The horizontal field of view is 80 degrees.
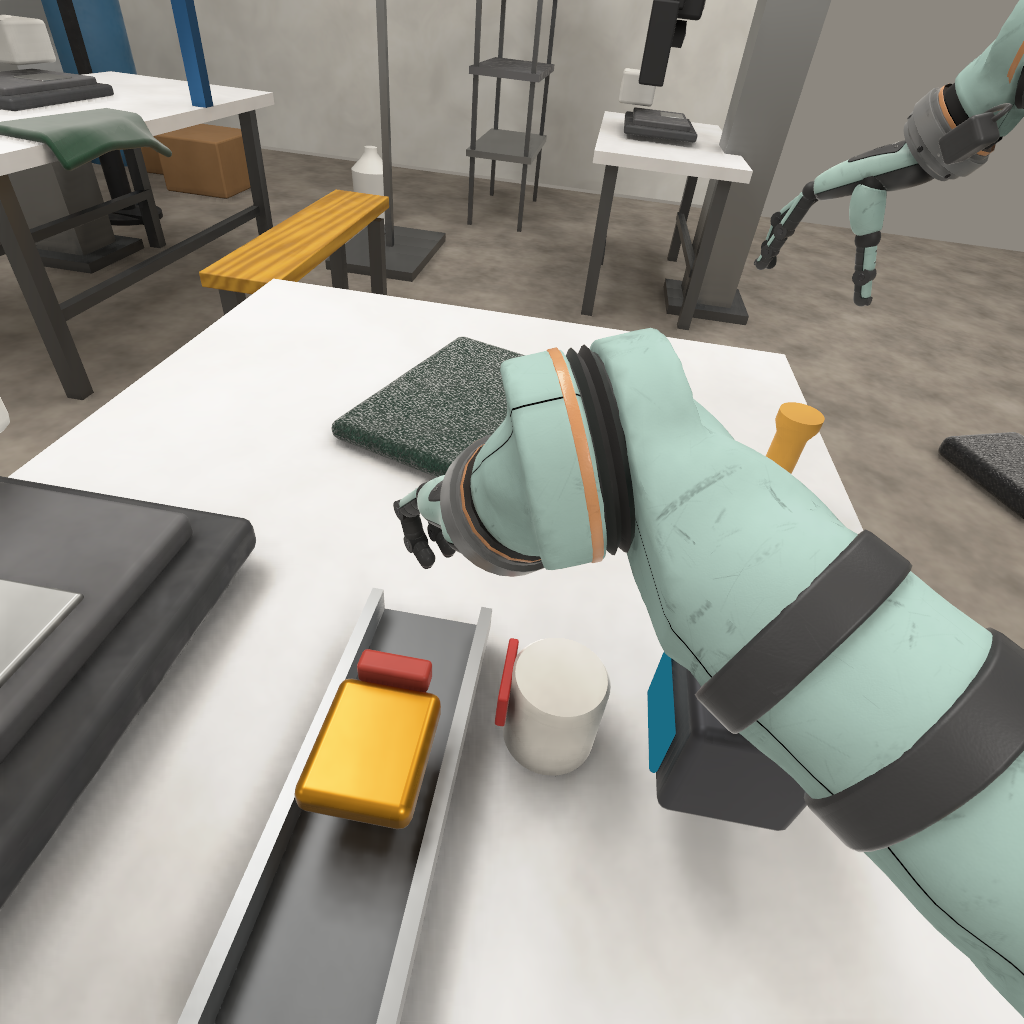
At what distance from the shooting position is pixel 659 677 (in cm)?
44.2

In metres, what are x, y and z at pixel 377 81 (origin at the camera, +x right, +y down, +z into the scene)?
(-1.157, -3.703, 5.246)

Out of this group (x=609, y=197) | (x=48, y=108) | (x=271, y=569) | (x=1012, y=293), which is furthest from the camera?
(x=1012, y=293)

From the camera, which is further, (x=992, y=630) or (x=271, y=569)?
(x=271, y=569)

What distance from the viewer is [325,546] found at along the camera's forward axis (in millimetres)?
653

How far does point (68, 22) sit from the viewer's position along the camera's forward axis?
320.5cm

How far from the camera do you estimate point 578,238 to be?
4346 millimetres

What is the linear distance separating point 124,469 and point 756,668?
30.35 inches

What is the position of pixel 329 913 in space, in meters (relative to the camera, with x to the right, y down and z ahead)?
(-0.113, 0.250, 0.379)

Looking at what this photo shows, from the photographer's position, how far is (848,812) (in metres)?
0.155

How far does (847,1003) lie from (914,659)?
38.2 centimetres

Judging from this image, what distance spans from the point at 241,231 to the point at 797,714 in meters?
4.441

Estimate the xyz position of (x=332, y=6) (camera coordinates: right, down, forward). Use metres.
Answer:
(-1.462, -4.117, 4.967)

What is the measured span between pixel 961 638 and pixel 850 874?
1.307 feet

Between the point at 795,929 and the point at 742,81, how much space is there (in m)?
3.430

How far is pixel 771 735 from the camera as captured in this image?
166 mm

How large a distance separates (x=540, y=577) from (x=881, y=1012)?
0.413 metres

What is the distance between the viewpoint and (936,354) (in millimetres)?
3302

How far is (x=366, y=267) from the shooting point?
3408 mm

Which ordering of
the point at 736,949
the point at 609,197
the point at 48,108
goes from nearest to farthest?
1. the point at 736,949
2. the point at 48,108
3. the point at 609,197

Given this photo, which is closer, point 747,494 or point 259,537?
point 747,494

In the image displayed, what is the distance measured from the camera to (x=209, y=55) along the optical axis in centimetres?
531.2

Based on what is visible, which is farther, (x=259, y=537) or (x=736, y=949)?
(x=259, y=537)
